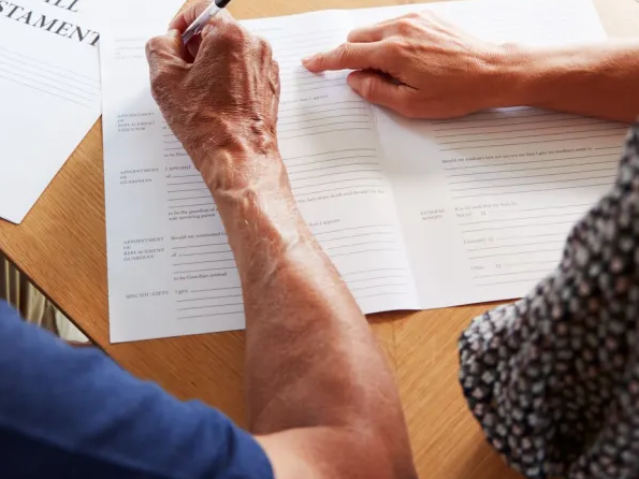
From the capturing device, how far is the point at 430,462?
30.3 inches

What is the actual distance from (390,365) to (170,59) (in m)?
0.41

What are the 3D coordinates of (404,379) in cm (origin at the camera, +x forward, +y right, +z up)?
(80, 7, -12)

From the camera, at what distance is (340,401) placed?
2.47ft

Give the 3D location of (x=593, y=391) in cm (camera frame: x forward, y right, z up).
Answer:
(65, 19, -11)

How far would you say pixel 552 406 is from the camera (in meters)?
0.68

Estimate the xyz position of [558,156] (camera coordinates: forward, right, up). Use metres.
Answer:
(0.93, 0.25, 0.09)

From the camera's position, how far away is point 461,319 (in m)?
0.83

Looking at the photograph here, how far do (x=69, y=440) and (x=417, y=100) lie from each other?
53 cm

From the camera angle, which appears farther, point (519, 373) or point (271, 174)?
point (271, 174)

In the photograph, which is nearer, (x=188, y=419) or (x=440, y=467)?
(x=188, y=419)

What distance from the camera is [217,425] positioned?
63 centimetres

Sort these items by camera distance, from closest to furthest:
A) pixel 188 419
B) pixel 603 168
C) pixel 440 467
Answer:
1. pixel 188 419
2. pixel 440 467
3. pixel 603 168

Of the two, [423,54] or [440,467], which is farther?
[423,54]

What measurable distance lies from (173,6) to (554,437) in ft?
2.11

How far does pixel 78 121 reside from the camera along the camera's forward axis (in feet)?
3.12

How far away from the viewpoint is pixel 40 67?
993mm

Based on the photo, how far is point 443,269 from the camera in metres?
0.85

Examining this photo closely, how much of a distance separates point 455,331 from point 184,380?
0.24 metres

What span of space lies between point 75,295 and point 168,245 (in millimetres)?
96

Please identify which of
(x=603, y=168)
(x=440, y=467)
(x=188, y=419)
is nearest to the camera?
(x=188, y=419)

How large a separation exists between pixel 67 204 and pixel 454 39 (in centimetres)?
44

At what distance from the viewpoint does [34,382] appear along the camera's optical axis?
0.57m
